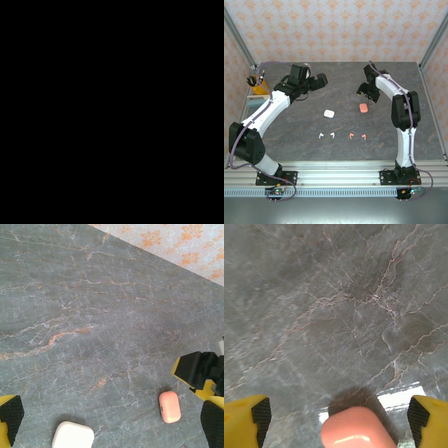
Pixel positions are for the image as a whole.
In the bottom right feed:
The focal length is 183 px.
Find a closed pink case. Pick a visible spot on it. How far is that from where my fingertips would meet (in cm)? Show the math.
Where the fingertips would meet: pixel (339, 403), depth ~ 9.3 cm
Closed pink case: pixel (357, 428), depth ~ 11.5 cm
Forward = object depth - fingertip depth = 11.5 - 9.3 = 2.2 cm
Right of the fingertips ~ 1.2 cm
Down from the fingertips ~ 2.4 cm
Distance = sqrt(forward**2 + right**2 + down**2) = sqrt(2.2**2 + 1.2**2 + 2.4**2) = 3.5 cm
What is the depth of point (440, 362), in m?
0.11
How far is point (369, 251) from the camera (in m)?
0.10
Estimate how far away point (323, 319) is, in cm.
11.8
